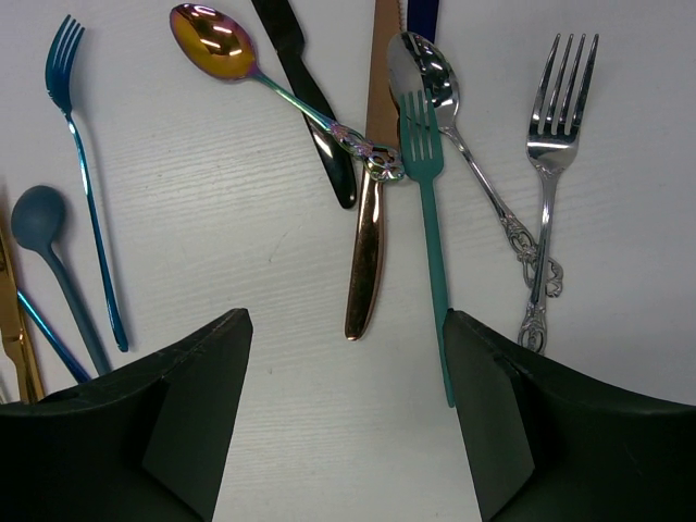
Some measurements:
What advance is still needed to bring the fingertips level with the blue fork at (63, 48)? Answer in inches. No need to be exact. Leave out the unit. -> 8
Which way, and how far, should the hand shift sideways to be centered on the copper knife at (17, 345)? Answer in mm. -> left: 222
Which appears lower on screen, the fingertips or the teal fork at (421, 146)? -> The fingertips.
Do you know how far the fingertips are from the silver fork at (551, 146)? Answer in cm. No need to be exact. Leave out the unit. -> 16
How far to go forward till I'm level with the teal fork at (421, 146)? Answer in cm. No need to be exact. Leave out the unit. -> 12
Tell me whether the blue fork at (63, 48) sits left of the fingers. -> Yes.
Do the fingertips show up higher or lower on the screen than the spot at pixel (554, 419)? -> Higher.
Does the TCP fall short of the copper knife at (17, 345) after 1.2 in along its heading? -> Yes.
